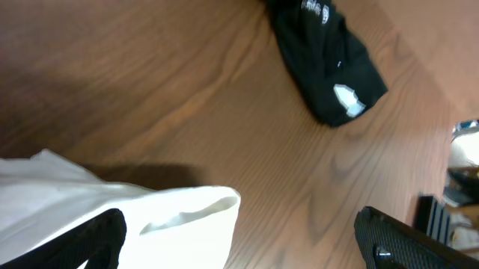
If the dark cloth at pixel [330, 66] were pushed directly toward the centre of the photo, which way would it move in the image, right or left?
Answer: left
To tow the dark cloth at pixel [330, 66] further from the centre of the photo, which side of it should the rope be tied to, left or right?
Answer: right
